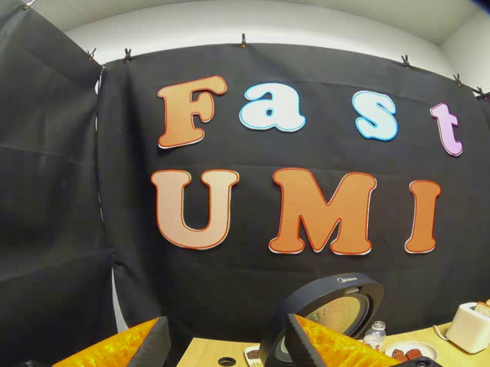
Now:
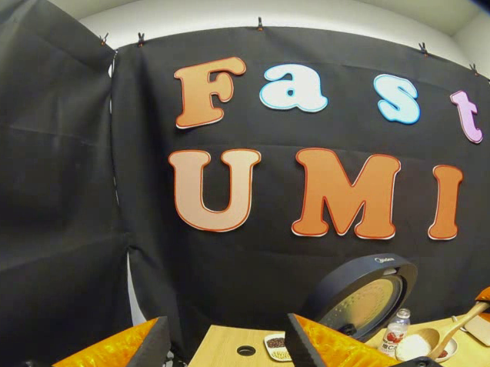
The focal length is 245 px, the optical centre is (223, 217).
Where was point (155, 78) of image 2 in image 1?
[140, 96]
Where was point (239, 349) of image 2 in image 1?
[220, 360]
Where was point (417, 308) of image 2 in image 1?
[394, 320]
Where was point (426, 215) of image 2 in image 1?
[402, 229]
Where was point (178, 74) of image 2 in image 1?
[161, 93]
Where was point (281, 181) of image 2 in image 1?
[259, 200]
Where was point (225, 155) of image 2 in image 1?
[205, 176]
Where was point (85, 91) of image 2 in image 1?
[72, 108]
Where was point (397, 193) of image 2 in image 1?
[372, 210]
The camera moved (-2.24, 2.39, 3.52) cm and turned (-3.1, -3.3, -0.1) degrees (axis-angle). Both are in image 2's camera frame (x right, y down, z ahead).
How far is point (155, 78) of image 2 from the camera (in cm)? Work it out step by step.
Match in image 1: (140, 96)
Lens distortion: too large to triangulate
Depth ≈ 84.7 cm
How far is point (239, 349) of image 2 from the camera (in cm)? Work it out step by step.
Match in image 1: (220, 360)
Lens distortion: too large to triangulate
Depth ≈ 67.7 cm
